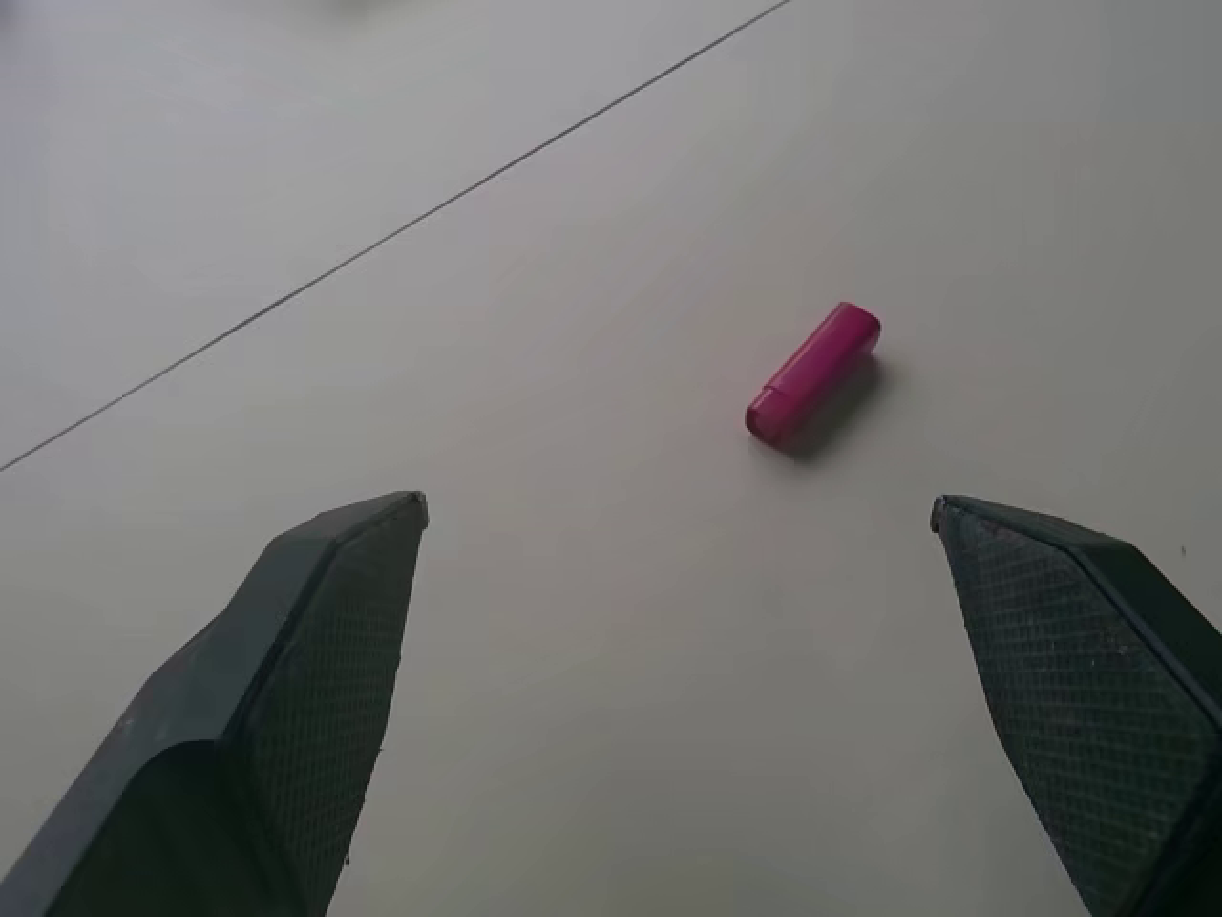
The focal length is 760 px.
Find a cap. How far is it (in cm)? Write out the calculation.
Location: (814, 375)
Edges: (754, 436), (870, 311)
Apparent size = sqrt((870 - 754)^2 + (436 - 311)^2) = 171 px
True size: about 3.5 cm
Distance = focal length * true size / apparent size = 760 * 3.5 / 171 = 15.6 cm
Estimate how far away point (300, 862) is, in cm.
6.3
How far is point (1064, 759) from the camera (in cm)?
7.3
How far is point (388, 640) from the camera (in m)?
0.085
